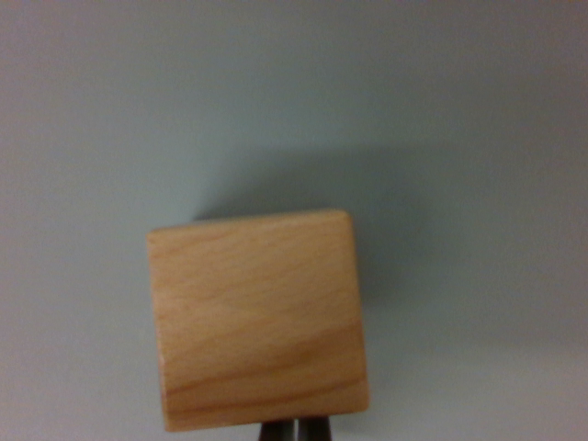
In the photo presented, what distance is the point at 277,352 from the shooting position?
4.55 inches

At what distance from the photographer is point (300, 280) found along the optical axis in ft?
0.38

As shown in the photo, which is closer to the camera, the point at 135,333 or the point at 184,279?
the point at 184,279

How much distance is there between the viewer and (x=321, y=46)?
0.16m

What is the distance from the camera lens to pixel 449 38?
159 millimetres

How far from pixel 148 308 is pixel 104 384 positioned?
0.03 m

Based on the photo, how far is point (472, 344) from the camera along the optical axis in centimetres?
16.4

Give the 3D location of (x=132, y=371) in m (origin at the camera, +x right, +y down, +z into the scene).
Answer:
(-0.048, 0.042, 0.164)

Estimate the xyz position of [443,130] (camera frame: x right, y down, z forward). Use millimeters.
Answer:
(41, -28, 160)

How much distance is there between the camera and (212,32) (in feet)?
0.52

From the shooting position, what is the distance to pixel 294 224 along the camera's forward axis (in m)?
0.12

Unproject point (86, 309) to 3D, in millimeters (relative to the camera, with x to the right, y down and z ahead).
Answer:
(-61, 24, 163)

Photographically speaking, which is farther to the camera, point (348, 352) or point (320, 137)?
point (320, 137)

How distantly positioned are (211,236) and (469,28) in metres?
0.10

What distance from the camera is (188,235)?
0.12 metres

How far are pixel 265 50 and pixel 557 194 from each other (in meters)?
0.09

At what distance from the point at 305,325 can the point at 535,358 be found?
0.09 meters

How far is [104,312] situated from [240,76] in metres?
0.08

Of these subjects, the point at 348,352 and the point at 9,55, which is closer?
the point at 348,352

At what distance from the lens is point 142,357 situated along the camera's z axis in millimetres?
163

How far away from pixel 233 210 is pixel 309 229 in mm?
50
